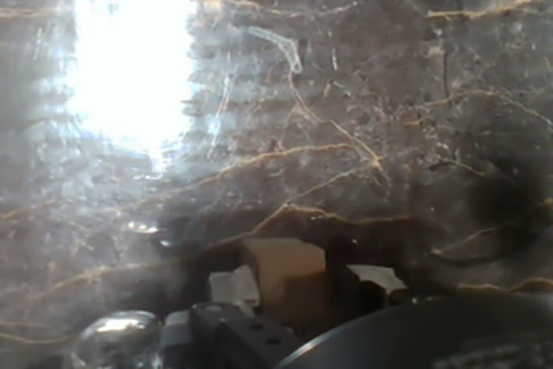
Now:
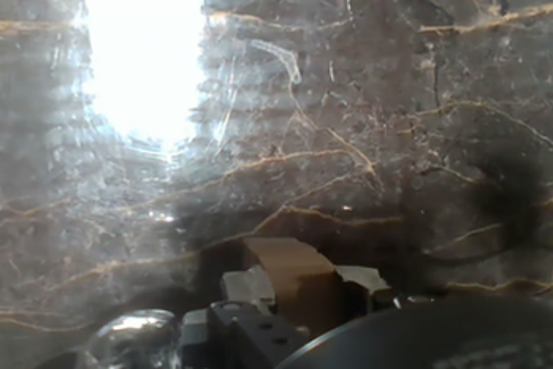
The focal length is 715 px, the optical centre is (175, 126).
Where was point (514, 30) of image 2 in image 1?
[526, 15]
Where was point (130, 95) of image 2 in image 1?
[119, 87]
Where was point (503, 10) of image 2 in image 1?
out of view
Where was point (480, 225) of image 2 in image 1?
[493, 223]
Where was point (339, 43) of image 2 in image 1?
[342, 30]
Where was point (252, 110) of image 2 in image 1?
[250, 102]
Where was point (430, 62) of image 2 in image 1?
[438, 49]
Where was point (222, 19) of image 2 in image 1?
[217, 5]
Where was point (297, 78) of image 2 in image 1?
[297, 67]
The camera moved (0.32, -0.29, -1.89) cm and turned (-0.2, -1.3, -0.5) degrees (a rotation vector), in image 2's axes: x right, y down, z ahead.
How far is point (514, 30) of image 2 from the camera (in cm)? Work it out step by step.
Match in image 1: (526, 15)
Lens distortion: small
Without the rotation = (526, 15) rotated by (0.2, 1.3, 0.5) degrees = (548, 14)
Shift in x = 548 − 514 = 34 px
Pixels from centre = 548 − 175 = 373 px
Depth = (focal length × move right − pixels from centre × move ahead) ÷ shift = (715 × 0.32 − 373 × (-1.89)) ÷ 34 = (228.8 − (-704.97)) ÷ 34 = 933.77 ÷ 34 = 27.5 cm
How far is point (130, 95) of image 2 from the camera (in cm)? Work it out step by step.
Match in image 1: (119, 87)
Lens distortion: small
Without the rotation = (119, 87) rotated by (0.2, 1.3, 0.5) degrees = (136, 84)
Shift in y = 84 − 95 = -11 px
Pixels from centre = 84 − 126 = -42 px
Depth = (focal length × move down − pixels from centre × move ahead) ÷ shift = (715 × (-0.29) − (-42) × (-1.89)) ÷ (-11) = (-207.35 − 79.38) ÷ (-11) = -286.73 ÷ (-11) = 26.1 cm
